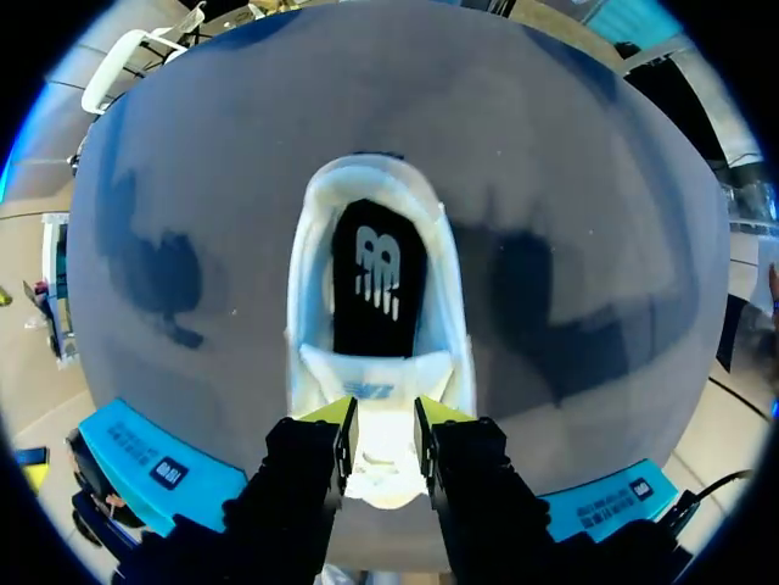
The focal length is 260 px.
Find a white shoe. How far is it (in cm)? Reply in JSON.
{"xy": [377, 335], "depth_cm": 16.9}
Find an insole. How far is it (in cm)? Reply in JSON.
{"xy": [380, 258], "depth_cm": 15.9}
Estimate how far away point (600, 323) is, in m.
0.20
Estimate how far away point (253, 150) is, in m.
0.19
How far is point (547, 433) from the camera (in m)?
0.23
